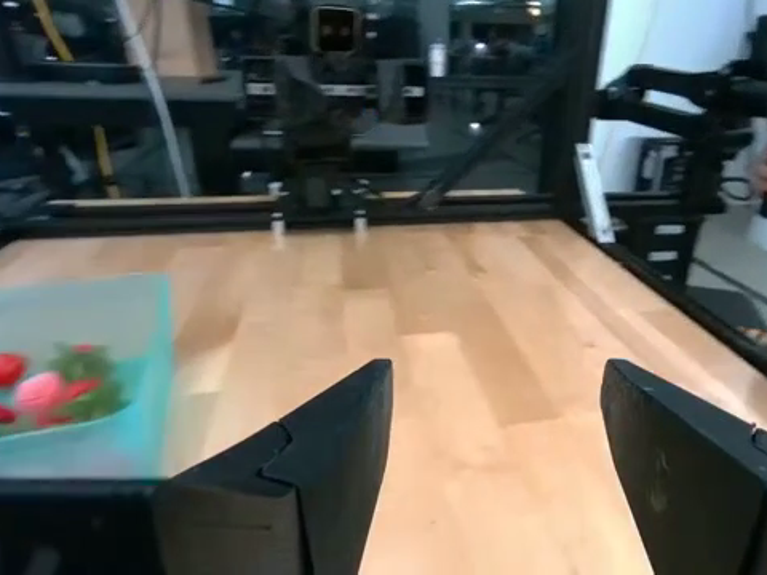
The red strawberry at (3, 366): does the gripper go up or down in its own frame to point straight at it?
down
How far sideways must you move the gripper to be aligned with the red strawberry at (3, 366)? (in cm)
left: 33.6 cm
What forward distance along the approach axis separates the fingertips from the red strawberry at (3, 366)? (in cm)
23.2 cm
